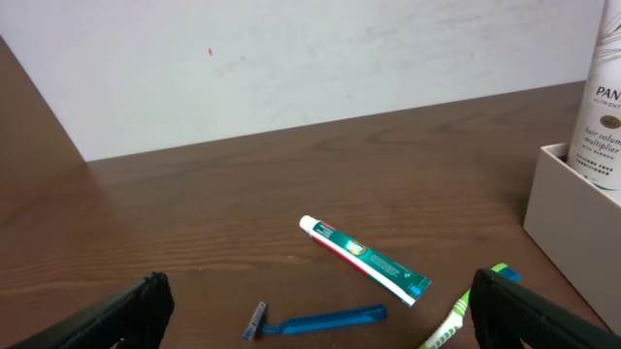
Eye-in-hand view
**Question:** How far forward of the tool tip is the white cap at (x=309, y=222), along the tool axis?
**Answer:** 0.219 meters

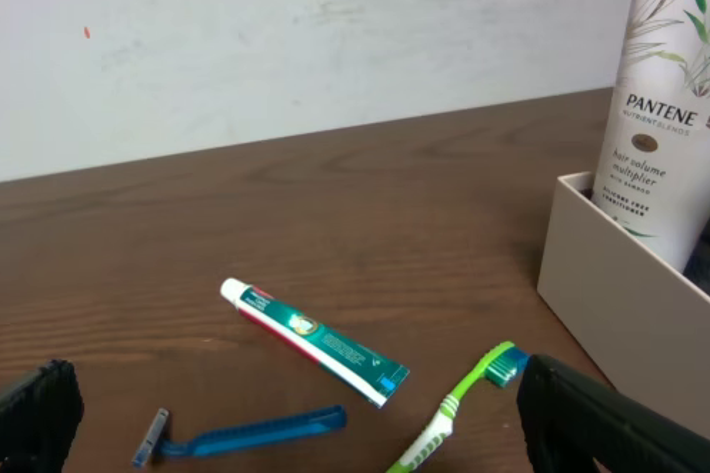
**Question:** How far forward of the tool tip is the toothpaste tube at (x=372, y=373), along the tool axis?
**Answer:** 0.136 meters

